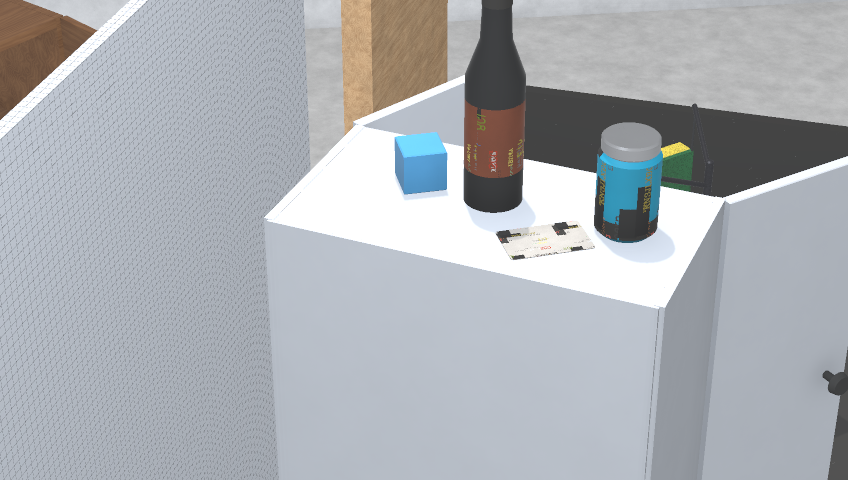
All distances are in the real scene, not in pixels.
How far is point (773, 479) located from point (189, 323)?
0.82 m

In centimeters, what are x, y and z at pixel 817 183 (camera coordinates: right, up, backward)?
(41.1, 5.9, -182.0)

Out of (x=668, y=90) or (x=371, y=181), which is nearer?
(x=371, y=181)

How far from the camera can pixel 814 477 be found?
6.772 feet

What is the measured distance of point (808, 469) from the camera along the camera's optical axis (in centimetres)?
205.0

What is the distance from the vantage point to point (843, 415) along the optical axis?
2370 millimetres

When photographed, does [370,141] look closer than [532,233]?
No

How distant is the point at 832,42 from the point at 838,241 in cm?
344.4

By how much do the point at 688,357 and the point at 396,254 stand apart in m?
0.32

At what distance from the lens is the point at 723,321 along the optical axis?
1.84 metres

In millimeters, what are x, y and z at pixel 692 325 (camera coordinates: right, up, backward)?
(268, -85, -1743)

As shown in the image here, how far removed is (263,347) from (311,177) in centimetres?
92.4

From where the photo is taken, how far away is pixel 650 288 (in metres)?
1.63

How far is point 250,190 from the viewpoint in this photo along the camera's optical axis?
8.309 feet

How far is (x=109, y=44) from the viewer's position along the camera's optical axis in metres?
2.00

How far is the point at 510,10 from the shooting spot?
1657 millimetres

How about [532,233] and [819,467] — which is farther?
[819,467]
